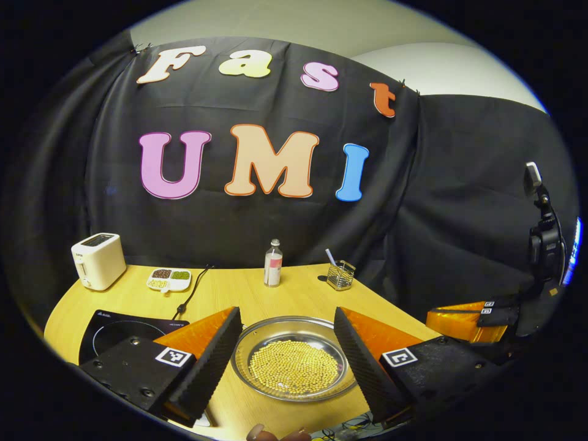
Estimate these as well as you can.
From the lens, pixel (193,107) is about 58 cm away.
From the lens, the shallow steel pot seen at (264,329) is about 35 cm away.
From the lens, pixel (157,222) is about 65 cm away.
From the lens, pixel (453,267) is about 66 cm away.
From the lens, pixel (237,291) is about 59 cm away.
